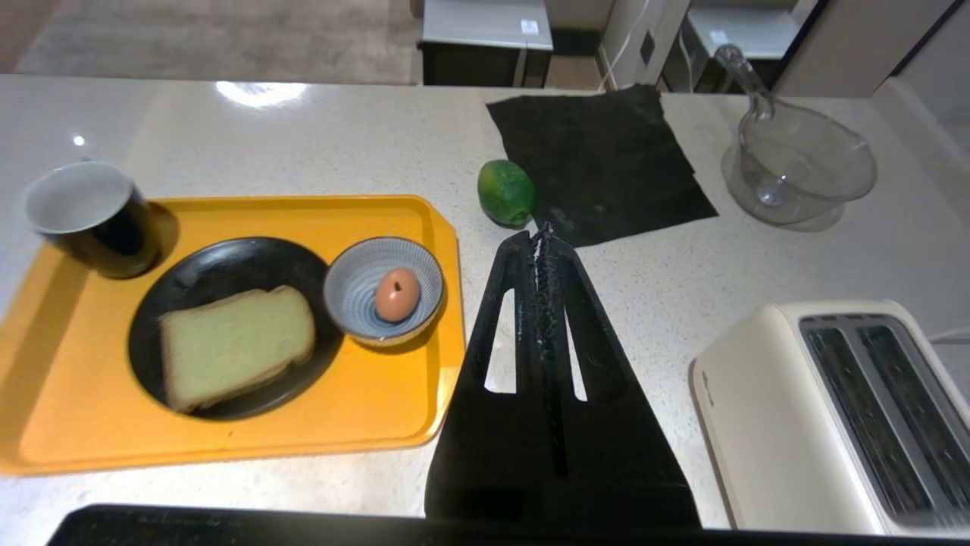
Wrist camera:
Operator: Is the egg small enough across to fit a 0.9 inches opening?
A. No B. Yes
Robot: A. No
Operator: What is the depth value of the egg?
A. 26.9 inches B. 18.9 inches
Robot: B. 18.9 inches
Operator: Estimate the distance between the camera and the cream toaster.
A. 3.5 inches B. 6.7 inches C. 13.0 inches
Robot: C. 13.0 inches
